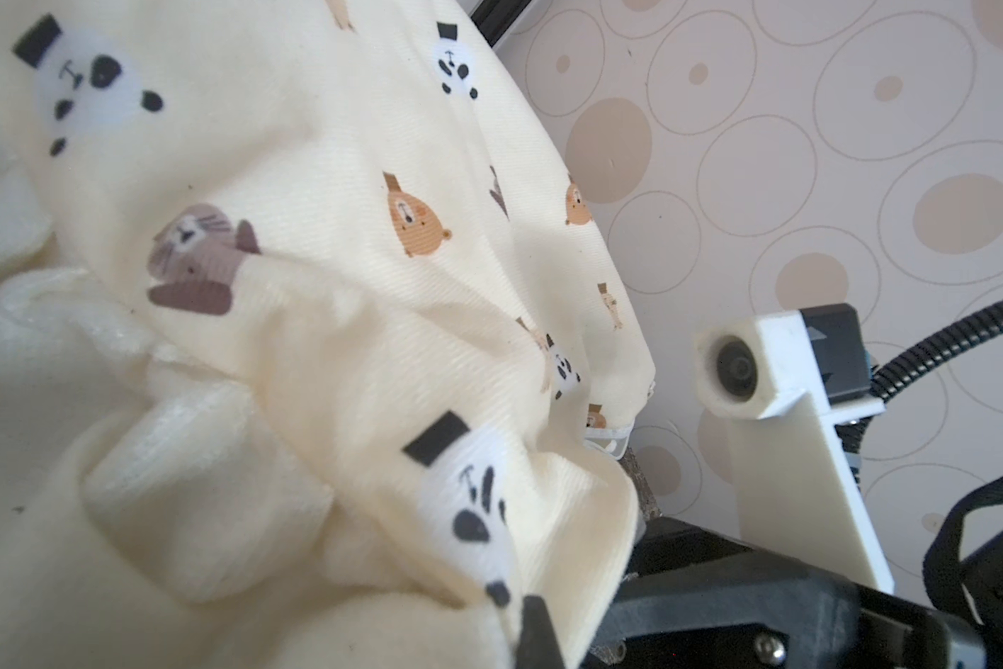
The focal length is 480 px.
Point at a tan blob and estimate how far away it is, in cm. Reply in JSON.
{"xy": [962, 211], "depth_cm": 38.3}
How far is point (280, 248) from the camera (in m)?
0.108
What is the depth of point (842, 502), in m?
0.148
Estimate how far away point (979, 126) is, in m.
0.370
